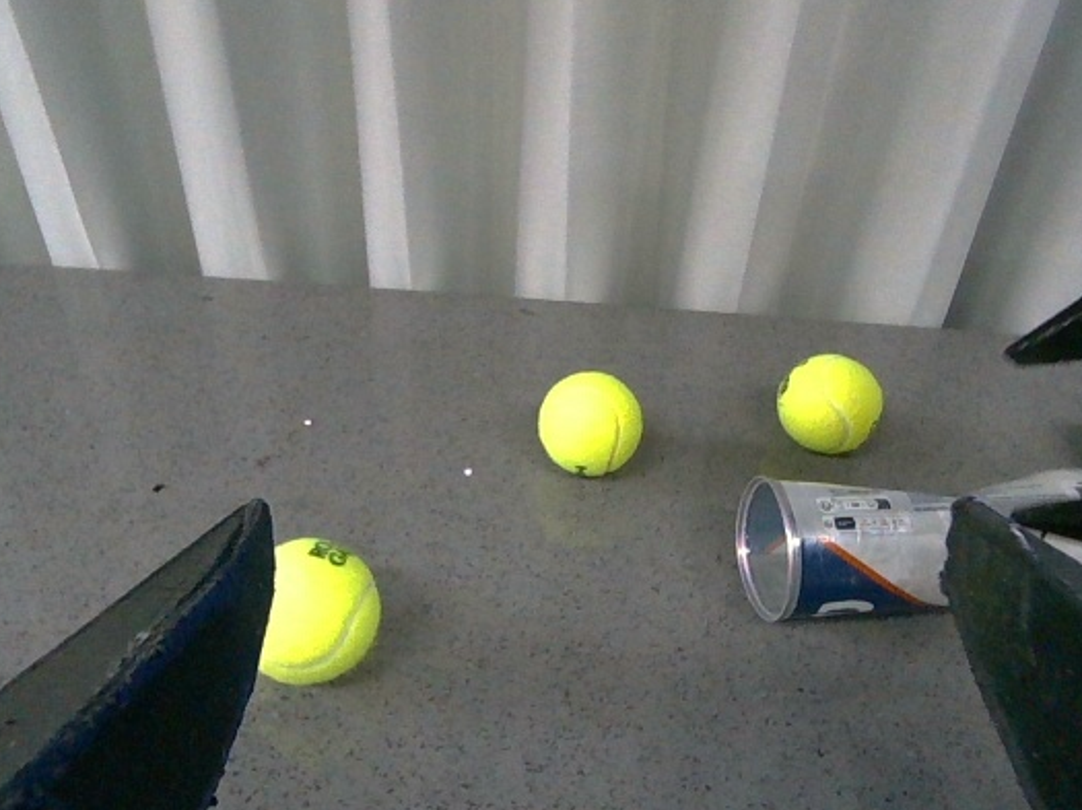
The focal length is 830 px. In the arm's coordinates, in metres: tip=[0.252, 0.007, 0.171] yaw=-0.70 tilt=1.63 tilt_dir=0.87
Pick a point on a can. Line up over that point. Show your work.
Can: at (858, 547)
Spot straight below the gripper: below the picture
Error right in the picture ≈ 0.158 m
Error up in the picture ≈ 0.235 m
Picture right, in the arm's axes = (cos(yaw), sin(yaw)) = (cos(-0.70), sin(-0.70)) = (0.765, -0.644)
Picture up, in the arm's axes = (-sin(yaw), cos(yaw)) = (0.644, 0.765)
Move = error right × picture right + error up × picture up = 0.158 × (0.765, -0.644) + 0.235 × (0.644, 0.765) = (0.272, 0.078) m
Goal = tip + move = (0.252, 0.007) + (0.272, 0.078) = (0.524, 0.085) m
Distance to move = √(0.272² + 0.078²) = 0.283 m
Lined up before the move (within 0.02 m)? 0.283 ≥ 0.02, so no
